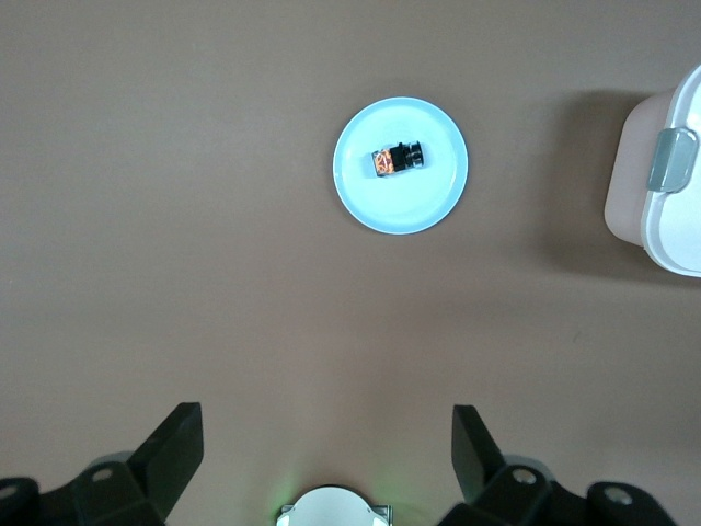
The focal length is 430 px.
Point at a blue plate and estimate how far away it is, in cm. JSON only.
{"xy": [405, 202], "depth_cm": 60.6}
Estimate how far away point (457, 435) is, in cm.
14.5
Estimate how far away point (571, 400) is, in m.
0.667
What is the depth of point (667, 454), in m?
0.678
